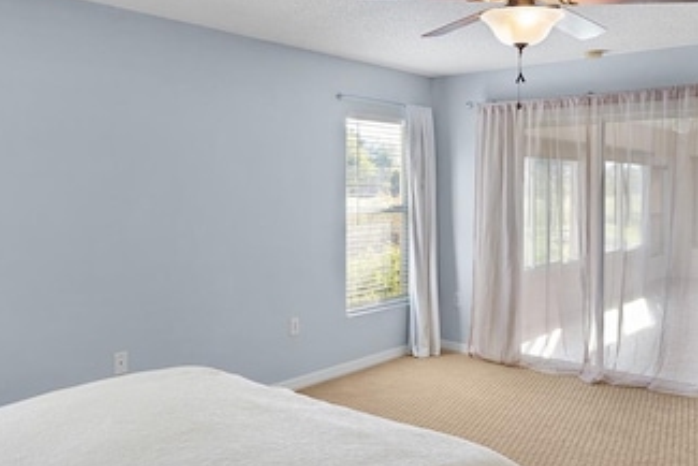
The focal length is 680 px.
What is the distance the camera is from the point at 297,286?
15.8 ft

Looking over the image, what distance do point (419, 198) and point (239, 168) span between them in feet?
5.72

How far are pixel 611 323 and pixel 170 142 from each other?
3281 mm

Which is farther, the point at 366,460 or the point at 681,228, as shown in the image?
the point at 681,228

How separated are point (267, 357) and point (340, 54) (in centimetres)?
220

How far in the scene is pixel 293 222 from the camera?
4757mm

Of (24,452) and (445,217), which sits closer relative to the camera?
(24,452)

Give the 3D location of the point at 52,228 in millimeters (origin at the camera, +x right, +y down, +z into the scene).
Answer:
(-1493, -28, 3555)

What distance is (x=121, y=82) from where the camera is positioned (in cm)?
378

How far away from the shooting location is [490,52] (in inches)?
186

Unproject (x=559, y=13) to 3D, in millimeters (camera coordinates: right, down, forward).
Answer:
(805, -837, 2494)

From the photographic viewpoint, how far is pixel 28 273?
3485 millimetres

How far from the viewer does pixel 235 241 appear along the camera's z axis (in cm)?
440

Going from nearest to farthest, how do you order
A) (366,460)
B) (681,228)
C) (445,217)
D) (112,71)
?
1. (366,460)
2. (112,71)
3. (681,228)
4. (445,217)

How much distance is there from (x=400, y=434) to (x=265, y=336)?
2.73 m

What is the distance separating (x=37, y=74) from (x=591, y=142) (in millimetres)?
3608

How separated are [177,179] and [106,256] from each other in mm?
611

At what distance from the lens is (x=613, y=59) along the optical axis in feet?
15.7

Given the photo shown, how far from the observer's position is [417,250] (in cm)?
557

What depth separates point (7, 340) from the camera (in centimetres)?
343

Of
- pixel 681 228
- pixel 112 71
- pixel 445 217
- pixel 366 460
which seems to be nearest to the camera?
pixel 366 460

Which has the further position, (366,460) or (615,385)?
(615,385)

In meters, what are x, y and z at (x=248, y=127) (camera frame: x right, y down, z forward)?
(-0.65, -0.69, 4.44)
